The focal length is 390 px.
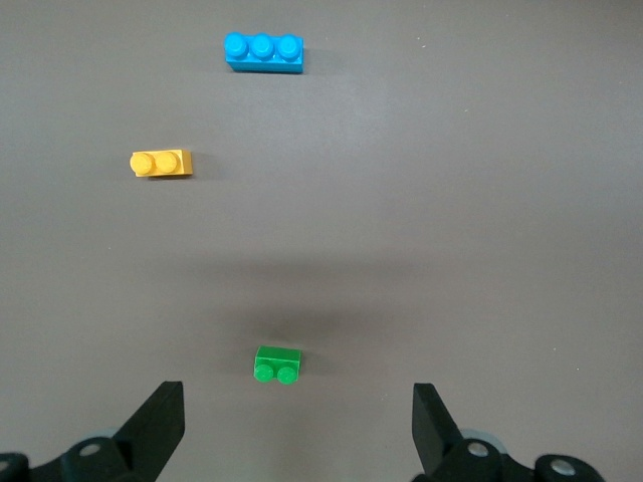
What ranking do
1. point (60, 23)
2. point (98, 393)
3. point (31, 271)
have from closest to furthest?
point (60, 23) → point (31, 271) → point (98, 393)

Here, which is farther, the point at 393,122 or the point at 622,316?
the point at 622,316

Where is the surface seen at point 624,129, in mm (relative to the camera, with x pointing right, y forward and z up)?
(418, 538, 162)

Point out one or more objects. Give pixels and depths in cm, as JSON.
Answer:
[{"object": "green brick", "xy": [277, 365], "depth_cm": 55.2}]

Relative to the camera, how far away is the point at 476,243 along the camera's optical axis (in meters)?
0.56

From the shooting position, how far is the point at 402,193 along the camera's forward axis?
54.7 centimetres

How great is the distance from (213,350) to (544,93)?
59.5 cm

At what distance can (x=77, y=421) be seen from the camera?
0.60 meters

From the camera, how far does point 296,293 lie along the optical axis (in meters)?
0.57

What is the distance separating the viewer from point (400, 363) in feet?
1.95

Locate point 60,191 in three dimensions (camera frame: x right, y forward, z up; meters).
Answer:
(-0.365, 0.534, 0.075)

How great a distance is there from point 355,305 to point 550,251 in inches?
11.67

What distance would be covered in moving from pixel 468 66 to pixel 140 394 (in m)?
0.67

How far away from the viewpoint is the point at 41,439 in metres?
0.60

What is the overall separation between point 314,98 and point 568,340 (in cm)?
52.2

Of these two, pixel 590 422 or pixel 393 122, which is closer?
pixel 393 122

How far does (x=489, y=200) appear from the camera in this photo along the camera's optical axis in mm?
552

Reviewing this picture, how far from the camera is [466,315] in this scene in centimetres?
58.2
